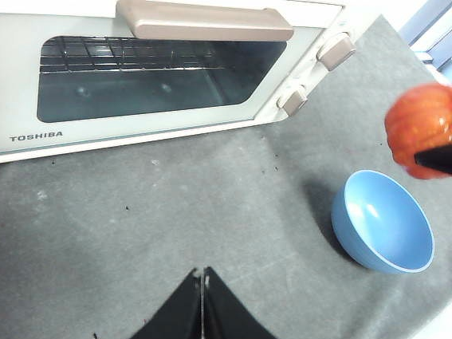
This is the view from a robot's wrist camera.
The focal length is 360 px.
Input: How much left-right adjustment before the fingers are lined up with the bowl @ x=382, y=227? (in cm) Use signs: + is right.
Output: 24.5
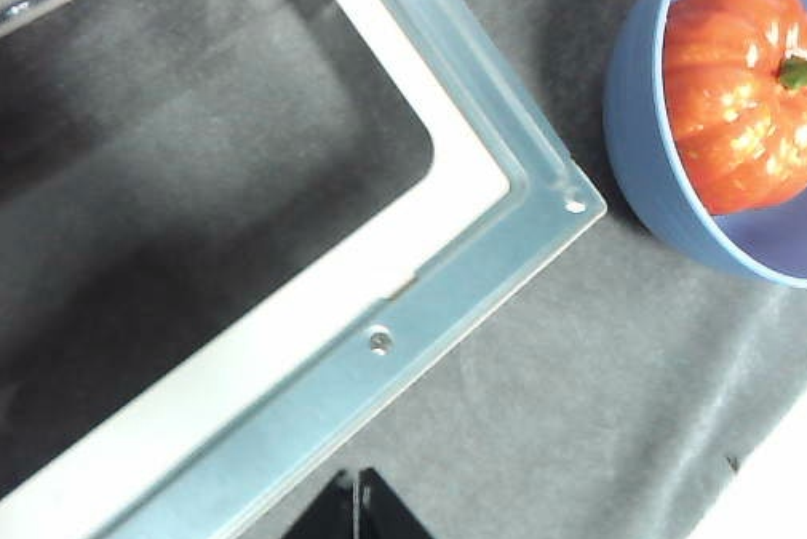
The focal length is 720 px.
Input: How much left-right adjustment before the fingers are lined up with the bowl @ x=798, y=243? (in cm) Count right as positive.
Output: 17.4
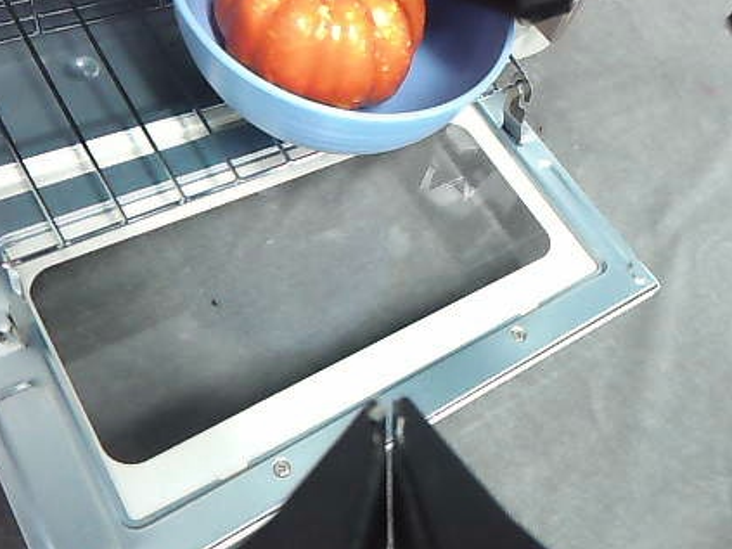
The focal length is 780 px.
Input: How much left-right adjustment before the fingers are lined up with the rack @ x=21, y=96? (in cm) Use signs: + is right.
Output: -16.8
